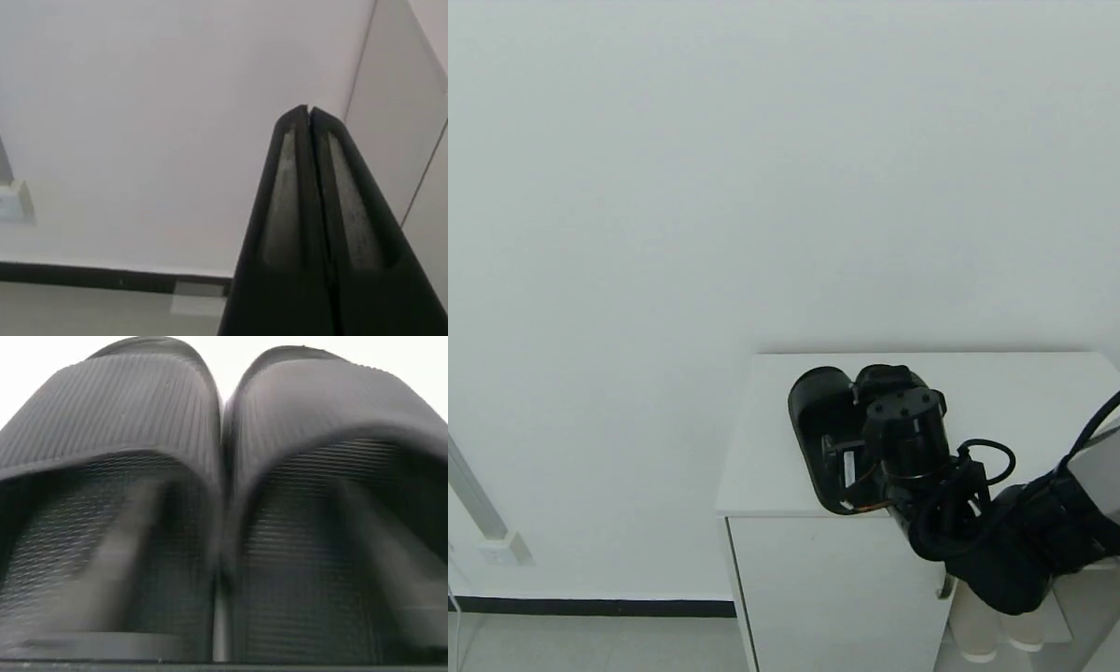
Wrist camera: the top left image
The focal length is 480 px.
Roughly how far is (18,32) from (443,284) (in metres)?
0.445

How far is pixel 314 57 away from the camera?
0.462m

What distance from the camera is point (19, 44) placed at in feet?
1.561

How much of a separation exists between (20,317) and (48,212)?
0.566 ft

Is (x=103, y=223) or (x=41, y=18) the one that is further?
(x=103, y=223)

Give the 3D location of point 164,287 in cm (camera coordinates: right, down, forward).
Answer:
(-8.5, 17.4, 72.1)

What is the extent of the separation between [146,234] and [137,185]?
9.0 centimetres

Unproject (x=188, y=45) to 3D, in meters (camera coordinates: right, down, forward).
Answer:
(-0.034, -0.120, 0.464)

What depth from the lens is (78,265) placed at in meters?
0.702

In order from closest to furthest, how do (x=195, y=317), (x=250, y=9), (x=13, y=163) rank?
(x=250, y=9) < (x=13, y=163) < (x=195, y=317)

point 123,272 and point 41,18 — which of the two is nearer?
point 41,18

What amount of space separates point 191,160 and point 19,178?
210 mm

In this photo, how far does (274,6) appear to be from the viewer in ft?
1.416

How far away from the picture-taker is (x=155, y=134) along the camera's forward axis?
539 millimetres

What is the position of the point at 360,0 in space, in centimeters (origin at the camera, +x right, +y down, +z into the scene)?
(12.5, -15.5, 42.1)

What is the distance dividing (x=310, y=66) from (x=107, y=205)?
315 mm

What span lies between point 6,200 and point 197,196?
0.225 m

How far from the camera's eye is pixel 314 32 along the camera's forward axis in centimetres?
44.5

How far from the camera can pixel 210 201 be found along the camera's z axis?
0.604 m

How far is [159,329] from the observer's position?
0.698 meters

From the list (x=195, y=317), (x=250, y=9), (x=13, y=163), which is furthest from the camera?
(x=195, y=317)

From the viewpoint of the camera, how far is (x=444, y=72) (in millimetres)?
253

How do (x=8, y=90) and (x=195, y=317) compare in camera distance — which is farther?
(x=195, y=317)
